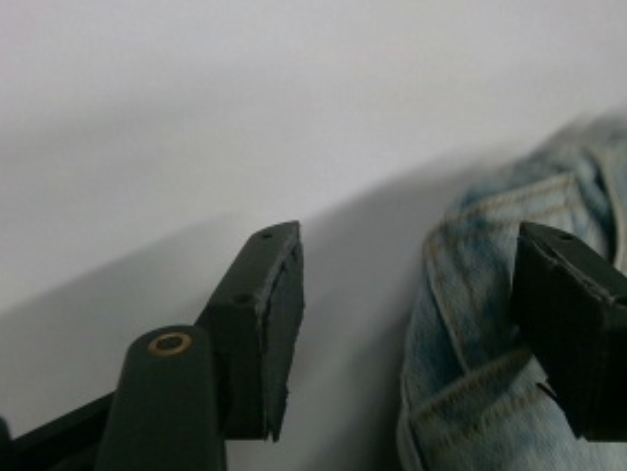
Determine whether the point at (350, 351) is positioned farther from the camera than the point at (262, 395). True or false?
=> True
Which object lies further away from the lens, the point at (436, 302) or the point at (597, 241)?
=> The point at (597, 241)
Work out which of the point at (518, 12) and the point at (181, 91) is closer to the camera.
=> The point at (181, 91)
